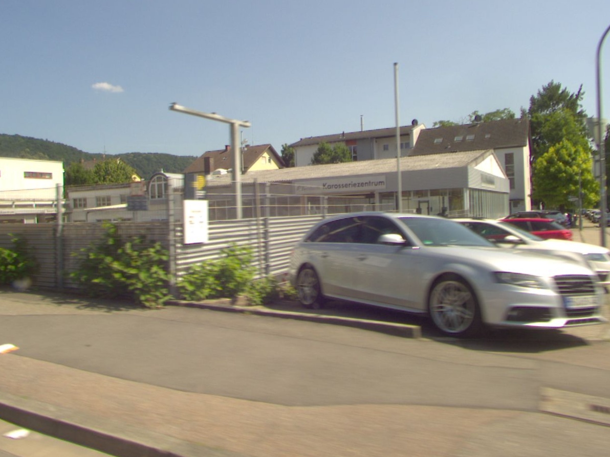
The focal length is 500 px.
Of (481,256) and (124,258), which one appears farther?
(124,258)

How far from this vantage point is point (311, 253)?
7.88 meters

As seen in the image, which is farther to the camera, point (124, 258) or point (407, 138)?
point (407, 138)

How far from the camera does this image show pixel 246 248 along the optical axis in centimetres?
822

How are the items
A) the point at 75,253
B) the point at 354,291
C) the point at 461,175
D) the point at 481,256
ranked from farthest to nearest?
the point at 461,175 → the point at 75,253 → the point at 354,291 → the point at 481,256

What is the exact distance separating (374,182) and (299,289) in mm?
22585

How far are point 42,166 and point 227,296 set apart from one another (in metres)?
72.1

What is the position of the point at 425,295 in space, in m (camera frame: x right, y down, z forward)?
(1.34, 0.72, 5.73)

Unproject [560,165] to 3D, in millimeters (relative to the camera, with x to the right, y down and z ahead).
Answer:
(26581, -6347, 53993)

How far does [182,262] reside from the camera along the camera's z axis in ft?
22.7

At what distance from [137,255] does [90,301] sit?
102 cm

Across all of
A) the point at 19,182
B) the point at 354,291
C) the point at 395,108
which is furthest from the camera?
the point at 19,182

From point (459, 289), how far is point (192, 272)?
11.9 feet

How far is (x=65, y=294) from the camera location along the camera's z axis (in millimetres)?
7743

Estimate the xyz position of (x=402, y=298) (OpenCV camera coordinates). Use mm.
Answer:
(1147, 796, 6036)

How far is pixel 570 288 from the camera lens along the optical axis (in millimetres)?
5316

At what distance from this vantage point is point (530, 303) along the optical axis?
496cm

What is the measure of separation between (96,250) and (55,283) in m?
1.19

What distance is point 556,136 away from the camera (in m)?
68.8

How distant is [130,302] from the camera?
709cm

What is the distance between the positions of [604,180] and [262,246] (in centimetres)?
819

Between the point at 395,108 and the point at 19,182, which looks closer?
the point at 395,108

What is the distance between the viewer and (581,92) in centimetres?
8171
